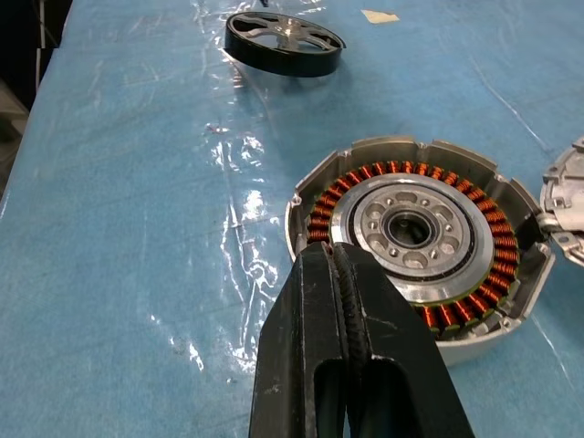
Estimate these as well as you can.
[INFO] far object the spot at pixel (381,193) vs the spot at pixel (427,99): spot at pixel (427,99)
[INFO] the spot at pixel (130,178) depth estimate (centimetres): 21
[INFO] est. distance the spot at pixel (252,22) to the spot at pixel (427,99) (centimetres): 13
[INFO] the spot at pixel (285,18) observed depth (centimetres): 25
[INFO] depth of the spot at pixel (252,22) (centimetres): 24
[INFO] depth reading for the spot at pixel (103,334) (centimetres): 15
